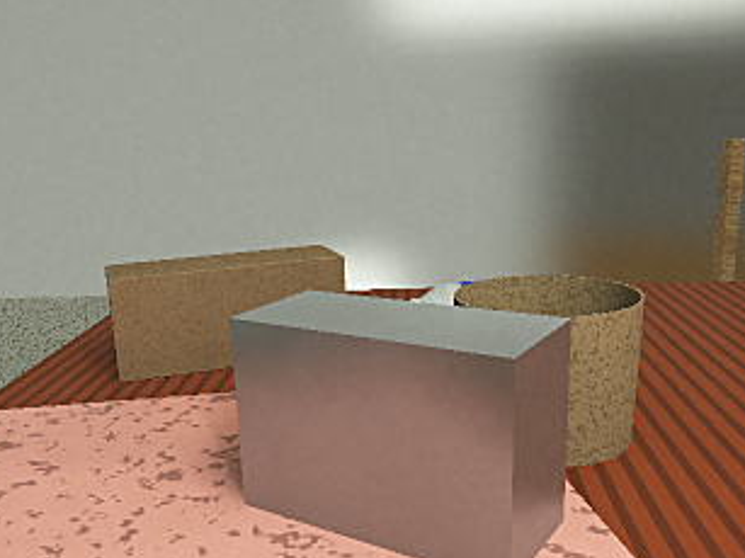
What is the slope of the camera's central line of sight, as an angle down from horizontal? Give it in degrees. 12
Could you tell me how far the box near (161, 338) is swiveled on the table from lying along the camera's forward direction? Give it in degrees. 70
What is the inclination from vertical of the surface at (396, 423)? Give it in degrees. 0
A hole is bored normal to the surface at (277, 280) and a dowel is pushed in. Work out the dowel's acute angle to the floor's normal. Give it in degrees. 90
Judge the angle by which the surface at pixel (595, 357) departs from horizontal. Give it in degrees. 89
